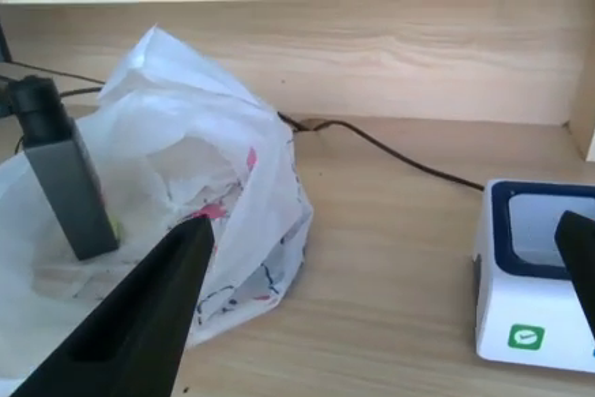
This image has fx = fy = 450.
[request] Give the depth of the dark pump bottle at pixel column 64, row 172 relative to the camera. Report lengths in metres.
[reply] Estimated at 0.307m.
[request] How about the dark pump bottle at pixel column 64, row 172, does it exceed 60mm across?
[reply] no
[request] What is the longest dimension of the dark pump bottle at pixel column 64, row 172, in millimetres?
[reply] It's 129mm long.
